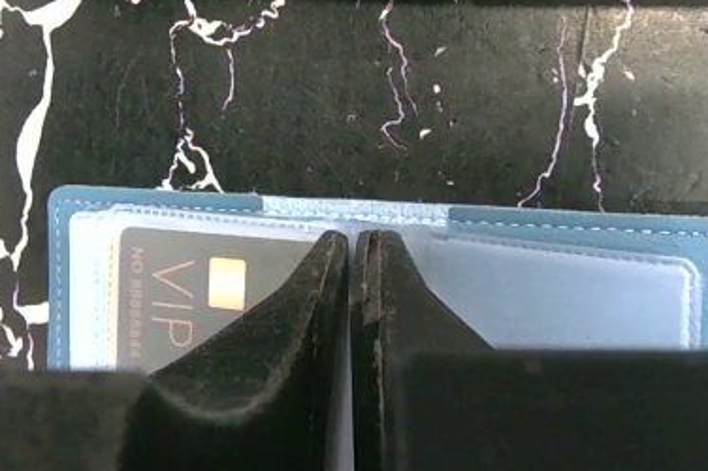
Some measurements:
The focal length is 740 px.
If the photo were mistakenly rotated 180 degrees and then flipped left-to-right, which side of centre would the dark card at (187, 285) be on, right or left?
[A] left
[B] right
[A] left
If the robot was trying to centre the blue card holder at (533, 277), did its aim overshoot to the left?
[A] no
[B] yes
[B] yes
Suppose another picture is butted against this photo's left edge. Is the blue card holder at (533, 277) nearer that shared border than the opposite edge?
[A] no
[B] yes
[A] no
